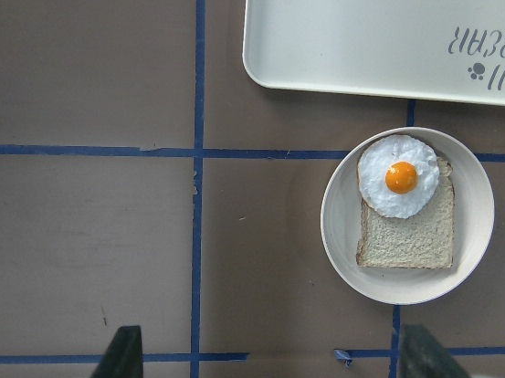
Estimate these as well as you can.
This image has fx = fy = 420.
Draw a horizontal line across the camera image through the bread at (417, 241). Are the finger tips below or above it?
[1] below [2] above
1
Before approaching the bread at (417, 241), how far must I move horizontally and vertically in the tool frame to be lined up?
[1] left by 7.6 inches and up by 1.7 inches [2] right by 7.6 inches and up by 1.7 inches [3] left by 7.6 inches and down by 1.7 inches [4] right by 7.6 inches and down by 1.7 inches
4
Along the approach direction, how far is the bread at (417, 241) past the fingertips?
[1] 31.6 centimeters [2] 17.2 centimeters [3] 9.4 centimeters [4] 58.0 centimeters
1
